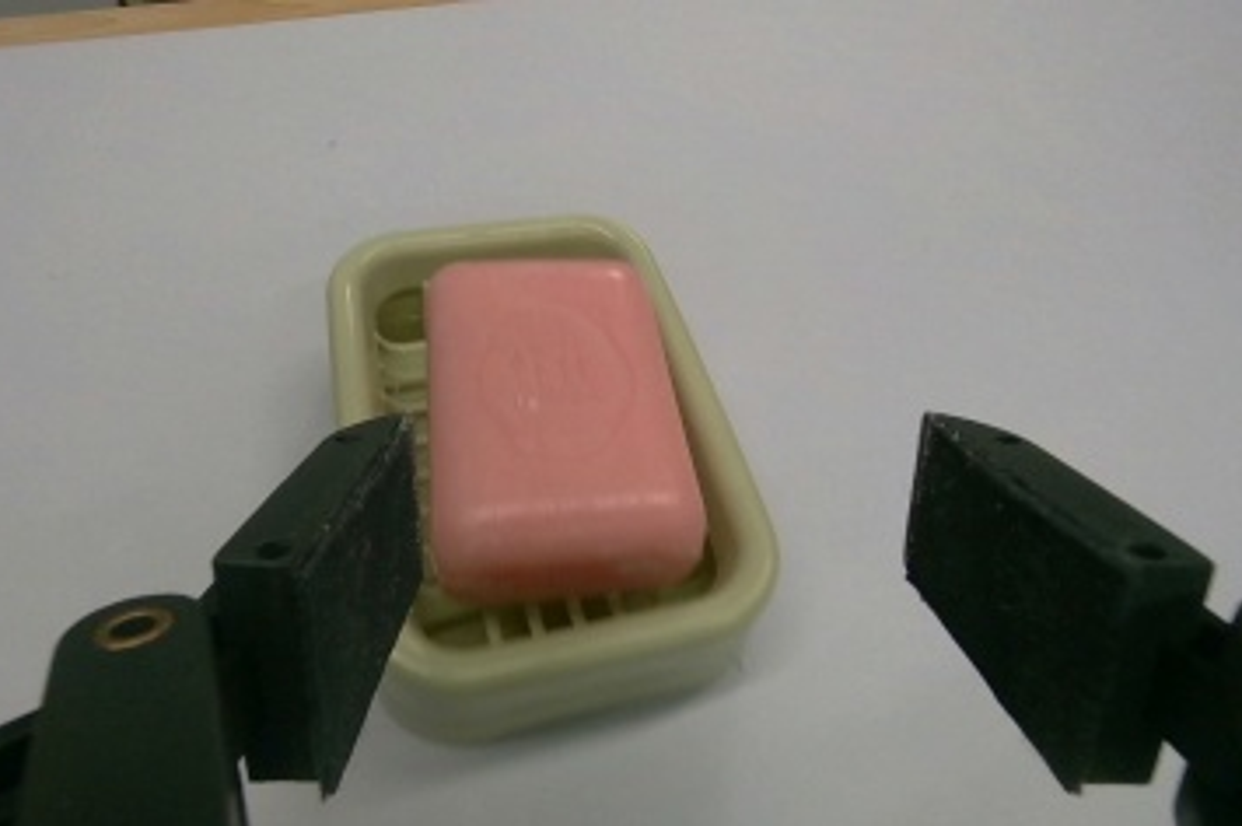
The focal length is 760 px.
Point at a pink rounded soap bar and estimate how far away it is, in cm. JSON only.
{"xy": [565, 498], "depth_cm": 14.7}
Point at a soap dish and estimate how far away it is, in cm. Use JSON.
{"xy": [505, 670], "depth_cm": 14.1}
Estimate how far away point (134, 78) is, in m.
0.285
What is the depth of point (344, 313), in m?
0.184
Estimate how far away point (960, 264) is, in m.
0.261
